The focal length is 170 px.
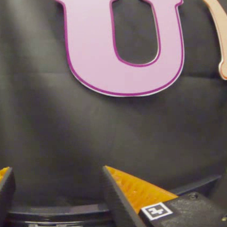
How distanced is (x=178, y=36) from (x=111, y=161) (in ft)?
1.093

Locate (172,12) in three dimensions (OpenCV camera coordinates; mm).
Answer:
(157, -252, 322)

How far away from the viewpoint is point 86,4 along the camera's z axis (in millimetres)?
288

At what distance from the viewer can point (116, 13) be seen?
31.2 centimetres

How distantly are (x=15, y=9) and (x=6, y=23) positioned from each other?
1.78 inches

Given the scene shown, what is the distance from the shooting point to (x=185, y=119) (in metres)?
0.359

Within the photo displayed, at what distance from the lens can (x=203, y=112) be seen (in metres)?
0.368

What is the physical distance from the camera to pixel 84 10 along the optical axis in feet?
0.950

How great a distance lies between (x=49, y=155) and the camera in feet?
1.040

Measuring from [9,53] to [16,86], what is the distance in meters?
0.082

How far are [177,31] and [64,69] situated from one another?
266 millimetres

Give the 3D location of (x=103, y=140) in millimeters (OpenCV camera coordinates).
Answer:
(-17, 59, 333)

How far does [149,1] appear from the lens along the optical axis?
31.4 centimetres

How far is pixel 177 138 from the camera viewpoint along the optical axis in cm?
36.2

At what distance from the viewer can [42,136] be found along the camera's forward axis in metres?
0.311

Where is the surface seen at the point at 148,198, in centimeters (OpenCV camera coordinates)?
(2.8, 6.3, 10.1)

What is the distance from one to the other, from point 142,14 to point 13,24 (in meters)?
0.282

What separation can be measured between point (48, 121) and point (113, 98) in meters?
0.132
